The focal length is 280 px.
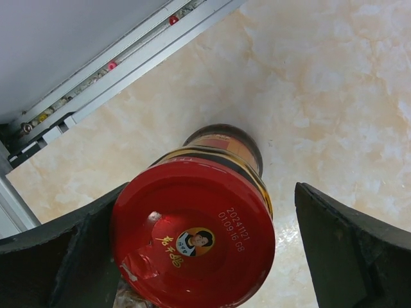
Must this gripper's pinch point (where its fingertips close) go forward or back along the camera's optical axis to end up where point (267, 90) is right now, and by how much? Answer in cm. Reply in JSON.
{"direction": "forward", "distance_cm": 6.9}

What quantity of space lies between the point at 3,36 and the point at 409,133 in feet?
0.960

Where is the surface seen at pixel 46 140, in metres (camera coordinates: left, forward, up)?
(0.156, 0.276, 0.014)

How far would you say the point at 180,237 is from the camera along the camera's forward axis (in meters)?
0.104

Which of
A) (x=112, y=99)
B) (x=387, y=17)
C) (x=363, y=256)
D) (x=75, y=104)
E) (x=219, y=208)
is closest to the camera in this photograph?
(x=363, y=256)

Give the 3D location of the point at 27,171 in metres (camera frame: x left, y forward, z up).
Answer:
(0.169, 0.268, -0.016)

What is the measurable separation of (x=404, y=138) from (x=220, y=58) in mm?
157

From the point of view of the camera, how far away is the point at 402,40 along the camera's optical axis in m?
0.196

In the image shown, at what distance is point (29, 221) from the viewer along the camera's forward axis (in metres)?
0.280

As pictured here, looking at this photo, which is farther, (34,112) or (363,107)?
(34,112)

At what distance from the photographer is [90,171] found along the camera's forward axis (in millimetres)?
258

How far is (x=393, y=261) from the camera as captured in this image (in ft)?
0.217

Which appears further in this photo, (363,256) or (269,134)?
(269,134)

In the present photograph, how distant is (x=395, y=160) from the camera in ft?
0.703

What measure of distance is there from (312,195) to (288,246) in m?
0.141

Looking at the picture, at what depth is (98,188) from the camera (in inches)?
10.26

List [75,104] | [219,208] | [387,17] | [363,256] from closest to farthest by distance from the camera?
1. [363,256]
2. [219,208]
3. [387,17]
4. [75,104]

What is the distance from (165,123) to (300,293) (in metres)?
0.198

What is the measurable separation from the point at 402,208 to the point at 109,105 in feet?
0.858

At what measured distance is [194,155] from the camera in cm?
11.2

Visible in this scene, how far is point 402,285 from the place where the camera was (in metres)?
0.063

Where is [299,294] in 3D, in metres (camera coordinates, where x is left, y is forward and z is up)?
(-0.087, 0.253, -0.130)

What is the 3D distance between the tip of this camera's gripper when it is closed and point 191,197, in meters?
0.050

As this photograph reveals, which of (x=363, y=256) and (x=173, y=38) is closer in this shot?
(x=363, y=256)

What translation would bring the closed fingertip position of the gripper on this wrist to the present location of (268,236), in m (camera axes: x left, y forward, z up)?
(-0.018, -0.048, -0.011)

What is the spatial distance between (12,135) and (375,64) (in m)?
0.363

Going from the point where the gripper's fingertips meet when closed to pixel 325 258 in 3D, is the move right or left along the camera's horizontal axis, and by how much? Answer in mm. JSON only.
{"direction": "right", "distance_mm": 42}
